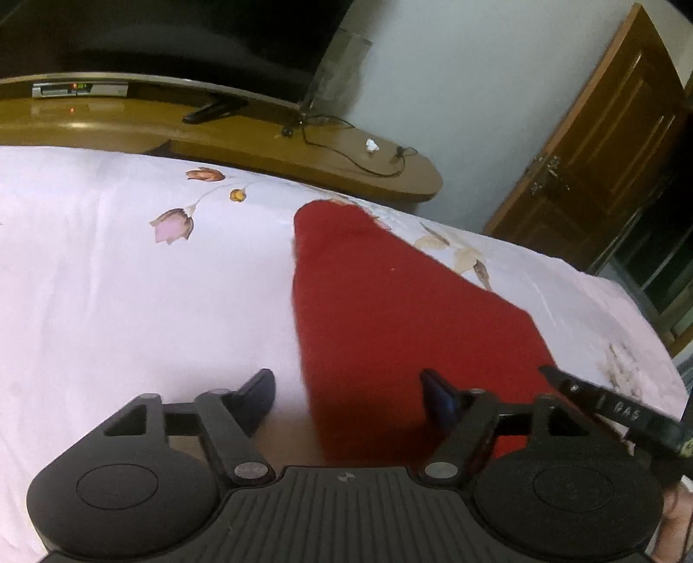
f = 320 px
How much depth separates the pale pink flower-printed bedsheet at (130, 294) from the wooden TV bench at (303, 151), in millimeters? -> 450 mm
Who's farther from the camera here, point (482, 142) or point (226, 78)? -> point (482, 142)
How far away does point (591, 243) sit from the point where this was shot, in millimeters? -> 1425 mm
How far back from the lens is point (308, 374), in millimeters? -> 148 mm
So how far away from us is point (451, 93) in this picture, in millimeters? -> 889 mm
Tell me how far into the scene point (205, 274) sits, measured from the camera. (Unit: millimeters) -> 171 mm
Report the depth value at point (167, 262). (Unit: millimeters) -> 164 mm
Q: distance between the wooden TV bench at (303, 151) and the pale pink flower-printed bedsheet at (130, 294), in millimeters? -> 535 mm
